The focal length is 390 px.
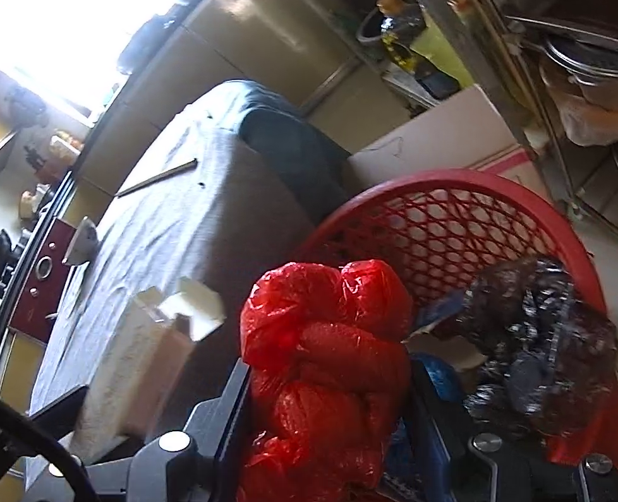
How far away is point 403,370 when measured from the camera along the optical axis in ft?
0.318

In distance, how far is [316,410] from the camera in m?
0.088

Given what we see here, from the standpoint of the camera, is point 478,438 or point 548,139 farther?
point 548,139

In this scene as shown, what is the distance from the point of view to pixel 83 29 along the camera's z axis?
168.3cm

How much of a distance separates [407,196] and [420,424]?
193mm

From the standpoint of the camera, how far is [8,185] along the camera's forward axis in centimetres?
185.5

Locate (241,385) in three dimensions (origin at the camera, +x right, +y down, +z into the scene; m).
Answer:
(-0.018, 0.036, 0.099)

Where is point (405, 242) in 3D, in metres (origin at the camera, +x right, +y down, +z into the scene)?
(0.071, -0.006, 0.282)

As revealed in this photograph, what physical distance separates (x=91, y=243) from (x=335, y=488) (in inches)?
31.75

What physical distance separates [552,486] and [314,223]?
0.927ft

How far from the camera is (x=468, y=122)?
0.406m

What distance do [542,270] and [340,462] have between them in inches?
5.80

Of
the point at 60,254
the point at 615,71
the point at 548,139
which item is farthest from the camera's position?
the point at 60,254

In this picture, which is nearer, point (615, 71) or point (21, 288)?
point (615, 71)

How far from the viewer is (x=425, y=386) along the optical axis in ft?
0.307

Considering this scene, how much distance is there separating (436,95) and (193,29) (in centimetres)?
110.5

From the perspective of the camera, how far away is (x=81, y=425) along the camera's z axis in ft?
0.490

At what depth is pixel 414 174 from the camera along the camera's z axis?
0.814ft

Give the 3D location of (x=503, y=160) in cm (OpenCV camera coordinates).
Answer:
(19.6, -9.3, 35.1)

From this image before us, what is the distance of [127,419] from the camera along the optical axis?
0.433 feet

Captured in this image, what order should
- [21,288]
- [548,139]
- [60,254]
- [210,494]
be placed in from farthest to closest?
[60,254] → [21,288] → [548,139] → [210,494]

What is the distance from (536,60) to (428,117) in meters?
0.194

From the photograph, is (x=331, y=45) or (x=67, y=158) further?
(x=67, y=158)
